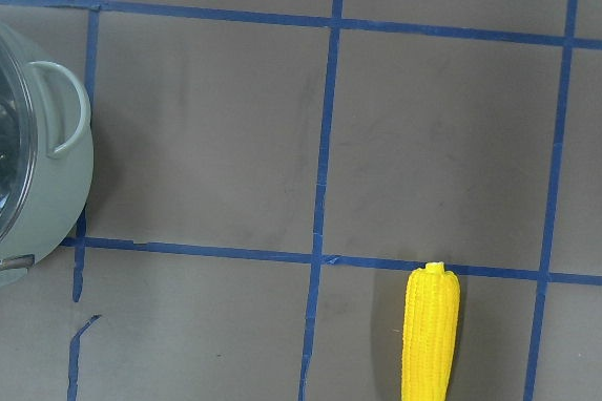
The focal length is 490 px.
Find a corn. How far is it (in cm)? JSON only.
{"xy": [432, 291], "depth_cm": 45.7}
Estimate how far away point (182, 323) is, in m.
0.504
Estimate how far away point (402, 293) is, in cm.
50.1
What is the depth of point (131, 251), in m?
0.499
